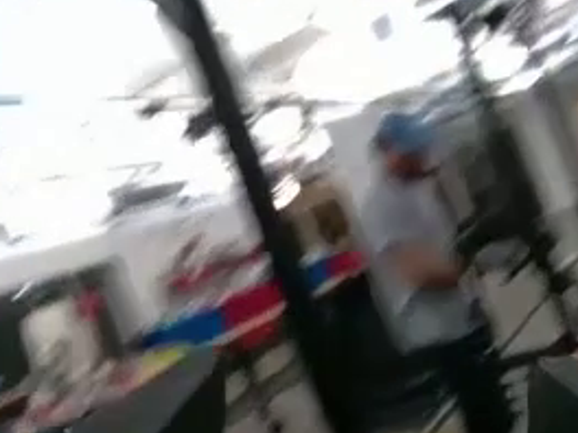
Prompt: How much more distant from the viewpoint is the surface at [546, 5] than the surface at [386, 366]?
Response: 1.62 metres.

Prompt: How much more distant from the viewpoint is the surface at [228, 127] than the surface at [576, 401]?
Response: 0.70 metres.

Prompt: How much more distant from the viewpoint is the surface at [156, 101] than the surface at [97, 12]?
Response: 0.69 metres.

Prompt: Estimate how far from the lens the surface at [303, 305] is.
Response: 0.78 metres.

Prompt: In the actual world, the surface at [303, 305] is how far from the surface at [228, 127]?
Response: 0.21 metres.

